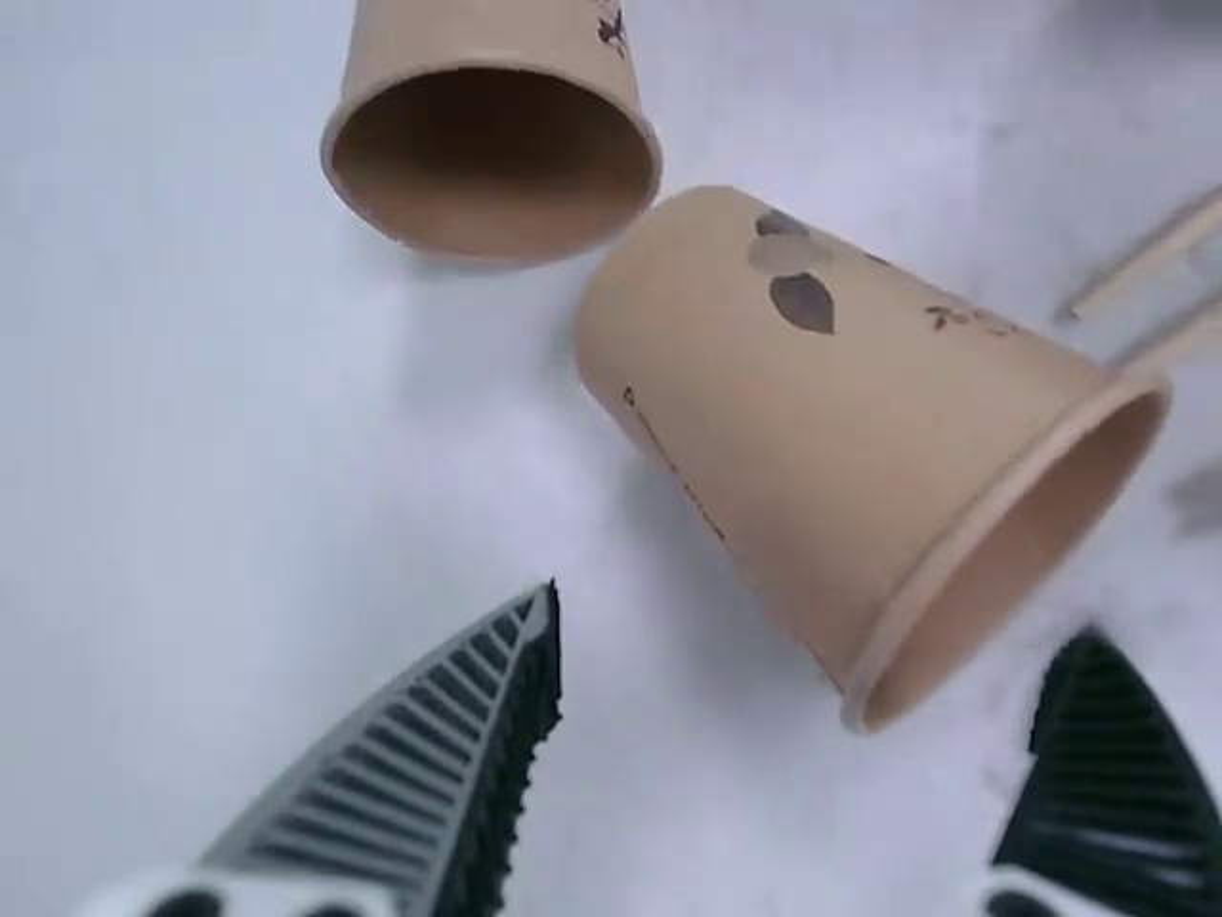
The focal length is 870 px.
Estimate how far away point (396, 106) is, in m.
0.192
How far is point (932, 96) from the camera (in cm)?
18.6
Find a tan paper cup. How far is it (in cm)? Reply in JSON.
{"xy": [489, 134], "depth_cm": 21.4}
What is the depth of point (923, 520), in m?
0.105
